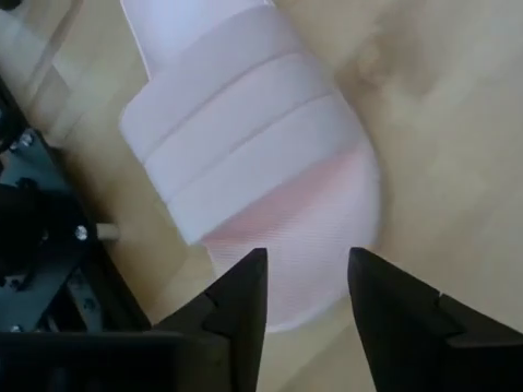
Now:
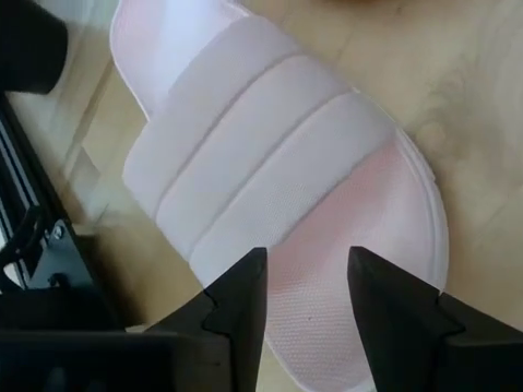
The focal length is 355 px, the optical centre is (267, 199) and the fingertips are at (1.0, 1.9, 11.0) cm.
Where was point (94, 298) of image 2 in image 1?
[66, 198]
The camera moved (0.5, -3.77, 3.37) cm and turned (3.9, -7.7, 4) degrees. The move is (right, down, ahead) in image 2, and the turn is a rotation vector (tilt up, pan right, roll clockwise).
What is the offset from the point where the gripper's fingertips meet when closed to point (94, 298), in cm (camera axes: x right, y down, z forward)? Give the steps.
In image 1: (66, 198)
Lens distortion: small
Without the rotation = (66, 198) rotated by (-3.9, 7.7, -4) degrees = (126, 233)
Shift in y = 233 - 298 = -65 px
Pixels from centre = 233 - 199 = 34 px
Depth = (focal length × move down - pixels from centre × move ahead) / shift = (355 × (-3.77) - 34 × 3.37) / (-65) = (-1338.35 - 114.58) / (-65) = -1452.93 / (-65) = 22.4 cm
Right of the camera = (x - centre x) × depth / focal length = (94 - 267) × 22.4 / 355 = -10.9 cm
Down from the camera = (y - centre y) × depth / focal length = (298 - 199) × 22.4 / 355 = 6.2 cm
From the fingertips = (right, down, depth) - fingertips = (-10.9, 6.2, 22.4) - (1.0, 1.9, 11.0) = (-11.9, 4.3, 11.4) cm
Would closing now pinch that exact spot? no
